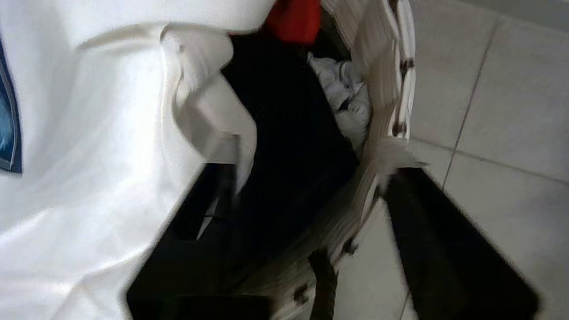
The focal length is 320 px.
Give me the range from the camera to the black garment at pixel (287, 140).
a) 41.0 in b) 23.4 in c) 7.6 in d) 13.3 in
c
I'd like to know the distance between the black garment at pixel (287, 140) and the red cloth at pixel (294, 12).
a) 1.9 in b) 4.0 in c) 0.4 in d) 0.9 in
b
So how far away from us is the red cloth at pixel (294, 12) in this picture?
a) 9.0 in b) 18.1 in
a
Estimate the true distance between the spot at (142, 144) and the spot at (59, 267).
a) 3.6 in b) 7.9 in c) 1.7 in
a
